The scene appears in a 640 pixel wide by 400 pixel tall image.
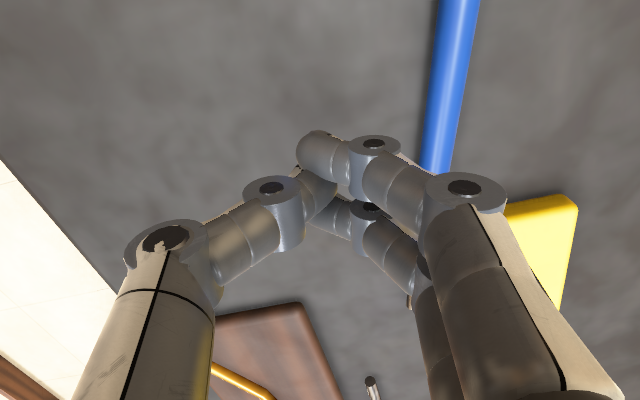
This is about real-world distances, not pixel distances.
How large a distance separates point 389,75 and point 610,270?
0.846ft

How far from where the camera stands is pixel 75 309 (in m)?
1.650

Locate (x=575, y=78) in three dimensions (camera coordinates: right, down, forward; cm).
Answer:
(15.0, -7.1, 19.7)

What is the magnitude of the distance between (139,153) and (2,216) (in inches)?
63.63

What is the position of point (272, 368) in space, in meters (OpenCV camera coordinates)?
(-0.047, 0.166, 0.330)

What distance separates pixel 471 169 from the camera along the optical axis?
0.750 ft

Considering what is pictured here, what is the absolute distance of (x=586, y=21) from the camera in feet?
0.592

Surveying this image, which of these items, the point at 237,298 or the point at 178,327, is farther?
the point at 237,298

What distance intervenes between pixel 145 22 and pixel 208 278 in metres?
0.162

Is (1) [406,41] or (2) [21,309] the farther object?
(2) [21,309]

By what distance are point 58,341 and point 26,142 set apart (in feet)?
7.005

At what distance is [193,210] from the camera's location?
246 millimetres

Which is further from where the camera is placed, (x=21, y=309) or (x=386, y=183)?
(x=21, y=309)

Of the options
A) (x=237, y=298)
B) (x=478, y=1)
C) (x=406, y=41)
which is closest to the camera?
(x=478, y=1)

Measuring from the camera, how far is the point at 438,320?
76 millimetres

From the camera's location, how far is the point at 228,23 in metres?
0.180

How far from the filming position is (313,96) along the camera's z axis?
0.201 meters

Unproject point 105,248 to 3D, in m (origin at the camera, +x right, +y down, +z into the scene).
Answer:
(-0.170, 0.038, 0.265)

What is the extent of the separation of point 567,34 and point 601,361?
35.1cm

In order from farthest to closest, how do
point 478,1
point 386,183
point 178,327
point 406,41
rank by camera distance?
point 406,41
point 478,1
point 386,183
point 178,327

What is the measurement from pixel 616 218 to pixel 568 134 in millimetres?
92

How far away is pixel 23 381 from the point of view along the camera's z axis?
6.340 ft

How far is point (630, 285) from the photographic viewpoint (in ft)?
0.956
